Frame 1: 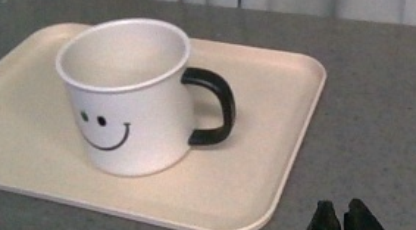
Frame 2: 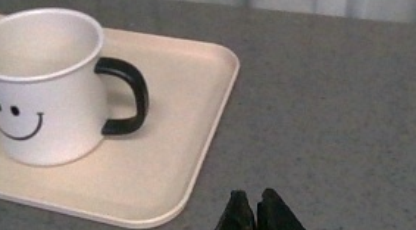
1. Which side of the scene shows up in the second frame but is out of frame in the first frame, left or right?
Right
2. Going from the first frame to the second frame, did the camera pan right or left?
Right
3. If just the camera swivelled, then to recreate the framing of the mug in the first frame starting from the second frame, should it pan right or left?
Left
